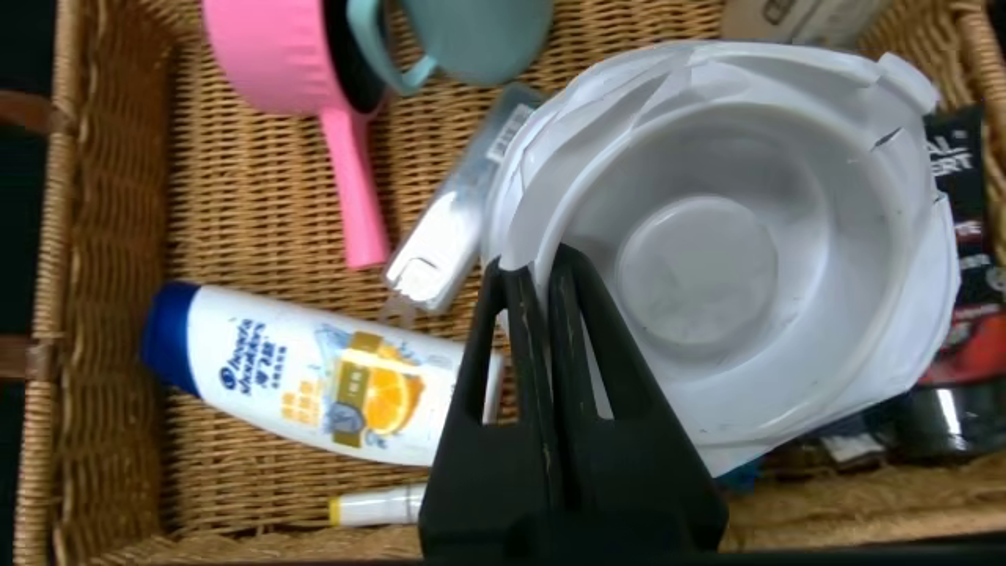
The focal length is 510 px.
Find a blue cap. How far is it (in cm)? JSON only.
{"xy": [165, 330], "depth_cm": 23.0}
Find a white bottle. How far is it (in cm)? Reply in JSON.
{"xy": [337, 379], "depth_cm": 21.9}
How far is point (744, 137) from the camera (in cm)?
11.7
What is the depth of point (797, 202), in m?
0.13
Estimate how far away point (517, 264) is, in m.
0.11
